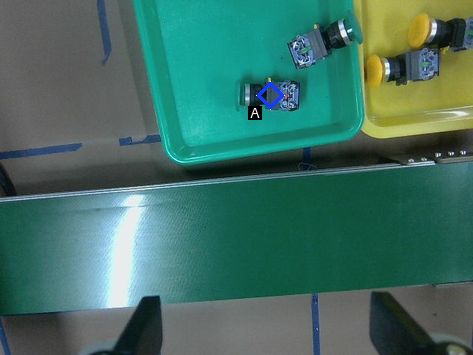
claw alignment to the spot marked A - Right: 2.7 cm; up: 12.8 cm
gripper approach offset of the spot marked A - 26.8 cm
